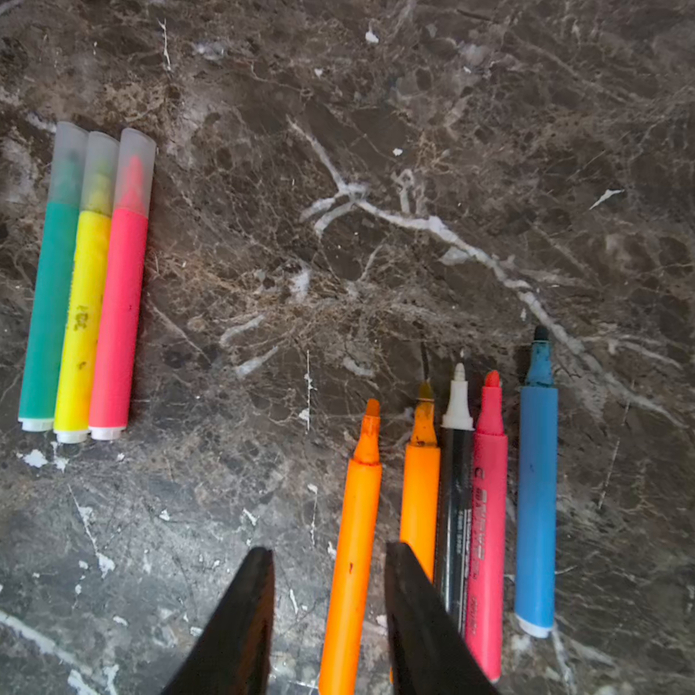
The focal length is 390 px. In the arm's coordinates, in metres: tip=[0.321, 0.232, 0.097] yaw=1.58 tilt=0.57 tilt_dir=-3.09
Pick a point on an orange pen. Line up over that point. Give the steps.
Orange pen: at (362, 476)
Going straight down, the gripper lands at: (334, 482)
Offset right in the picture: about 0.012 m
Offset up in the picture: about 0.006 m
Picture right, in the arm's axes = (cos(yaw), sin(yaw)) = (cos(1.58), sin(1.58)) = (-0.009, 1.000)
Picture up, in the arm's axes = (-sin(yaw), cos(yaw)) = (-1.000, -0.009)
Move = offset right * picture right + offset up * picture up = 0.012 * (-0.009, 1.000) + 0.006 * (-1.000, -0.009) = (-0.006, 0.012) m
Goal = tip + move = (0.321, 0.232) + (-0.006, 0.012) = (0.315, 0.244) m
Distance to move = sqrt((-0.006)^2 + 0.012^2) = 0.013 m
Lined up already (within 0.02 m)? 0.013 < 0.02, so yes
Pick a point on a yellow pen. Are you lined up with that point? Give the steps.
Yellow pen: at (96, 206)
Going straight down, the gripper lands at: (334, 482)
Offset right in the picture: about -0.112 m
Offset up in the picture: about 0.118 m
Picture right, in the arm's axes = (cos(yaw), sin(yaw)) = (cos(1.58), sin(1.58)) = (-0.009, 1.000)
Picture up, in the arm's axes = (-sin(yaw), cos(yaw)) = (-1.000, -0.009)
Move = offset right * picture right + offset up * picture up = -0.112 * (-0.009, 1.000) + 0.118 * (-1.000, -0.009) = (-0.117, -0.113) m
Goal = tip + move = (0.321, 0.232) + (-0.117, -0.113) = (0.204, 0.119) m
Distance to move = sqrt((-0.117)^2 + (-0.113)^2) = 0.163 m
Lined up (within 0.02 m)? 0.163 >= 0.02, so no
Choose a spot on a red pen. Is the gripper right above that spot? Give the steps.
Red pen: at (490, 440)
Going straight down, the gripper lands at: (334, 482)
Offset right in the picture: about 0.067 m
Offset up in the picture: about 0.021 m
Picture right, in the arm's axes = (cos(yaw), sin(yaw)) = (cos(1.58), sin(1.58)) = (-0.009, 1.000)
Picture up, in the arm's axes = (-sin(yaw), cos(yaw)) = (-1.000, -0.009)
Move = offset right * picture right + offset up * picture up = 0.067 * (-0.009, 1.000) + 0.021 * (-1.000, -0.009) = (-0.022, 0.067) m
Goal = tip + move = (0.321, 0.232) + (-0.022, 0.067) = (0.299, 0.299) m
Distance to move = sqrt((-0.022)^2 + 0.067^2) = 0.071 m
Lined up (within 0.02 m)? 0.071 >= 0.02, so no
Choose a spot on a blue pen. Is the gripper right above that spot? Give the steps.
Blue pen: at (536, 500)
Going straight down, the gripper lands at: (334, 482)
Offset right in the picture: about 0.086 m
Offset up in the picture: about -0.003 m
Picture right, in the arm's axes = (cos(yaw), sin(yaw)) = (cos(1.58), sin(1.58)) = (-0.009, 1.000)
Picture up, in the arm's axes = (-sin(yaw), cos(yaw)) = (-1.000, -0.009)
Move = offset right * picture right + offset up * picture up = 0.086 * (-0.009, 1.000) + (-0.003) * (-1.000, -0.009) = (0.002, 0.086) m
Goal = tip + move = (0.321, 0.232) + (0.002, 0.086) = (0.323, 0.318) m
Distance to move = sqrt(0.002^2 + 0.086^2) = 0.086 m
Lined up (within 0.02 m)? 0.086 >= 0.02, so no
